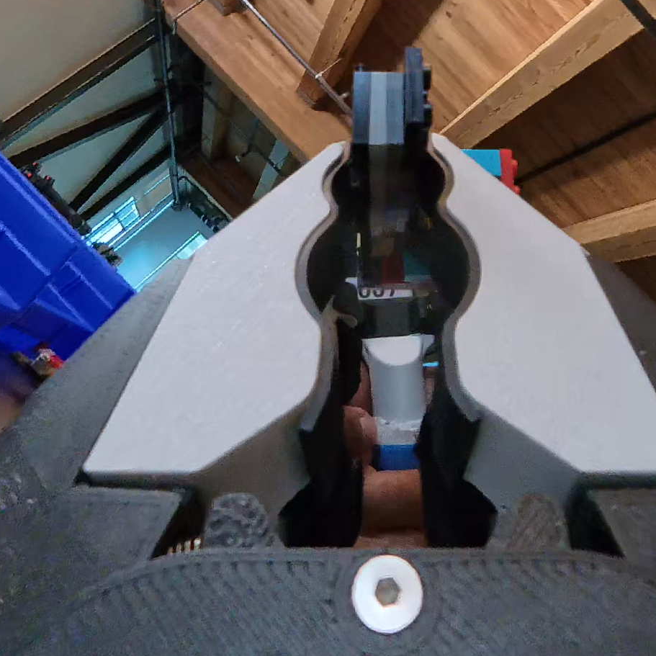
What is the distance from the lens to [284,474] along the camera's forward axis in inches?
3.08

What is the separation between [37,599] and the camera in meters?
0.064

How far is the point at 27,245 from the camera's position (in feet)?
1.334

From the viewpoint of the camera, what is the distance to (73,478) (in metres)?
0.072

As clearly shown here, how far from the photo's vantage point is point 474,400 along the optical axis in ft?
0.240

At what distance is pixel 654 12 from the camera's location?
2083 millimetres

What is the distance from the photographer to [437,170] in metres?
0.112

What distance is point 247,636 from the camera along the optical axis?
5.6 cm
